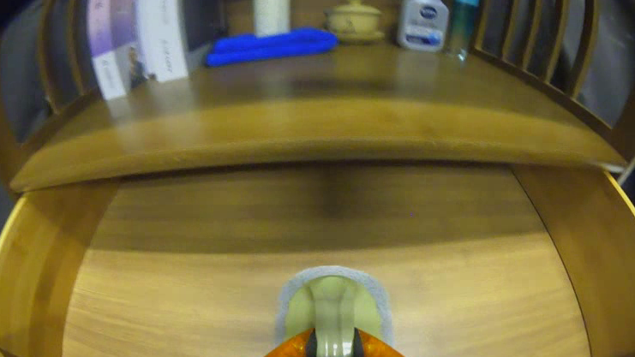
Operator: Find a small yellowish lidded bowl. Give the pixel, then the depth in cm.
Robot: (354, 19), 29.0 cm
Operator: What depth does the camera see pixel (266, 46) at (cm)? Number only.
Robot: 25.6
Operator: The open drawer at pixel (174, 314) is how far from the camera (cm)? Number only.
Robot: 17.1
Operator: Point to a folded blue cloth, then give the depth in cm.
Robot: (271, 45), 25.8 cm
